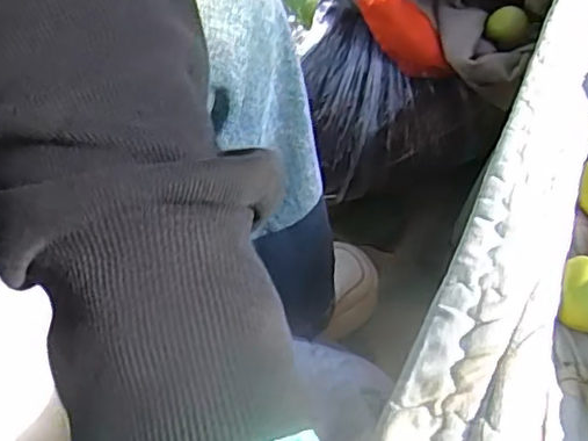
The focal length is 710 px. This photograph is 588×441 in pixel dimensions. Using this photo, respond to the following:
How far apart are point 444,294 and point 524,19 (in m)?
0.341

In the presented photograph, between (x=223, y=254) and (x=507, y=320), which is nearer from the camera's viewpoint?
(x=223, y=254)

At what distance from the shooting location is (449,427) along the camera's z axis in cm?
31.5

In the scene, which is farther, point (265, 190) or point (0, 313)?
point (0, 313)

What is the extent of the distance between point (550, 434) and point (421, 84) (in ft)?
1.256

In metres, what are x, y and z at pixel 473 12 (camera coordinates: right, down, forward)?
(0.152, -0.176, 0.598)

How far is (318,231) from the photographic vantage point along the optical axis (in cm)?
48.7

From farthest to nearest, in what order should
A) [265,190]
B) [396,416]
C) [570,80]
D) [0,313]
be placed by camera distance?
[0,313], [570,80], [396,416], [265,190]

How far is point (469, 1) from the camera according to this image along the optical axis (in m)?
0.600

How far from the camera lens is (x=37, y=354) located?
0.505 m

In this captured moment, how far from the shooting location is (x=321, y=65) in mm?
606

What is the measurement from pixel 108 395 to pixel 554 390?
0.764 feet

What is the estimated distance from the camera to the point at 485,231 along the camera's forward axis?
363mm

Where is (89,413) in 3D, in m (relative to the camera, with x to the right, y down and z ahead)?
(-0.055, 0.052, 0.191)

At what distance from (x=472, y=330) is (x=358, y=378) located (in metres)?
0.137

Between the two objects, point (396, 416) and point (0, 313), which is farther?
point (0, 313)

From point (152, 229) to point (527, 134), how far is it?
261 mm

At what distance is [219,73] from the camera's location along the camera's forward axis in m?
0.298

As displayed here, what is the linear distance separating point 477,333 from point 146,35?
0.209m

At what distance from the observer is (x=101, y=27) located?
204 millimetres

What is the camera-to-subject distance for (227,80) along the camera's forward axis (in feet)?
0.990

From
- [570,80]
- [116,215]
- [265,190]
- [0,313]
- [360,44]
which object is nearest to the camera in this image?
[116,215]

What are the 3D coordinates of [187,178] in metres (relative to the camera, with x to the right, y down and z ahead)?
(-0.029, -0.011, 0.191)
